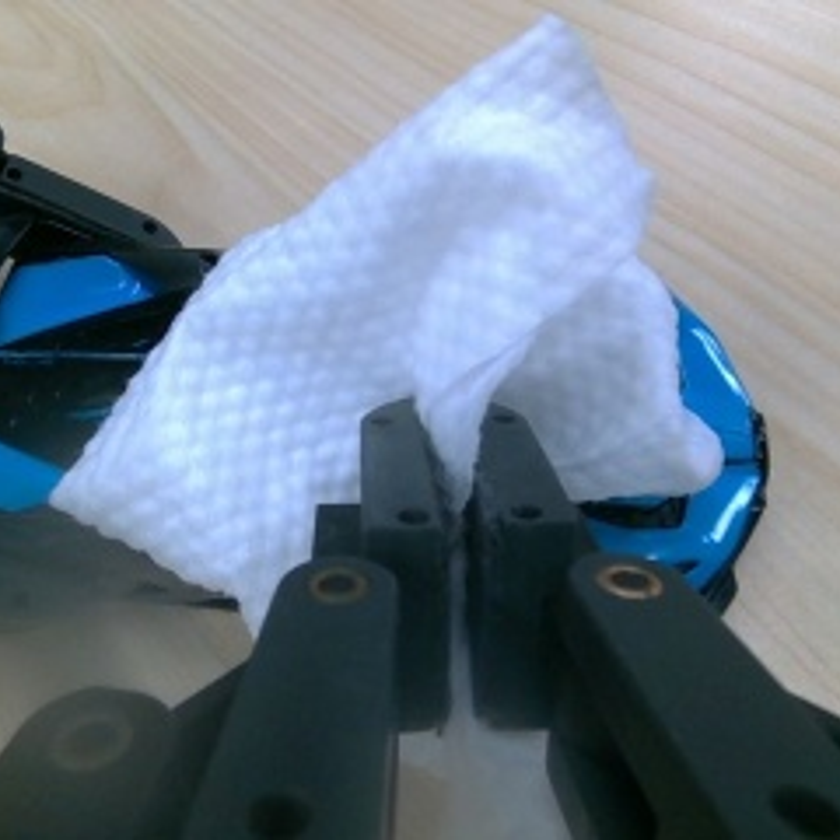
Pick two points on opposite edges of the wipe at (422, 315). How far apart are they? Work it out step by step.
Physical size ≈ 6.9 cm
Edge pixels: (113, 410), (636, 250)
Size in the image = √((636 − 113)² + (410 − 250)²) = 547 px
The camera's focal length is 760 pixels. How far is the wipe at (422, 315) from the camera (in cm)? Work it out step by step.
Distance from the camera = focal length × physical size ÷ size in the image = 760 × 6.9 ÷ 547 = 9.6 cm
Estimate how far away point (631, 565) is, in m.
0.072
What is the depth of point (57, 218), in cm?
14.8
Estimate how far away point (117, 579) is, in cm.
12.3
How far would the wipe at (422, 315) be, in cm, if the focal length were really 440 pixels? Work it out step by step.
Distance from the camera = focal length × physical size ÷ size in the image = 440 × 6.9 ÷ 547 = 5.6 cm
